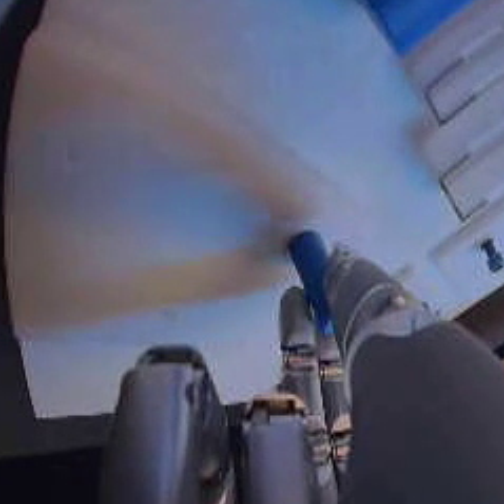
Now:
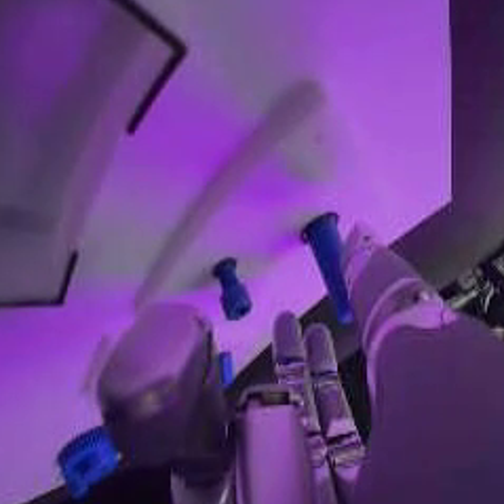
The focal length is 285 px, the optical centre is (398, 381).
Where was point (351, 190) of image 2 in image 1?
out of view
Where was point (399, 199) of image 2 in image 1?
out of view
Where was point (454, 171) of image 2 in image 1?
out of view
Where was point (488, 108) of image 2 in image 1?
out of view
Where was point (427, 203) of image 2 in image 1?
out of view
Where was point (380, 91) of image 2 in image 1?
out of view
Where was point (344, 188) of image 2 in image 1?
out of view
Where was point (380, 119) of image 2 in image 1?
out of view
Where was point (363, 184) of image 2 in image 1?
out of view
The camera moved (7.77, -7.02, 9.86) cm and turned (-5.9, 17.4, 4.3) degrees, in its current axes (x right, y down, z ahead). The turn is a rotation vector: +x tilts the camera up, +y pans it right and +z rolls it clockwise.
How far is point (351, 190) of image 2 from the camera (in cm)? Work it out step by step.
Match in image 1: out of view, so can't triangulate
Estimated depth ≈ 12.9 cm
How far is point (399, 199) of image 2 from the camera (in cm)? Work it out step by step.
Match in image 1: out of view, so can't triangulate
Estimated depth ≈ 16.9 cm
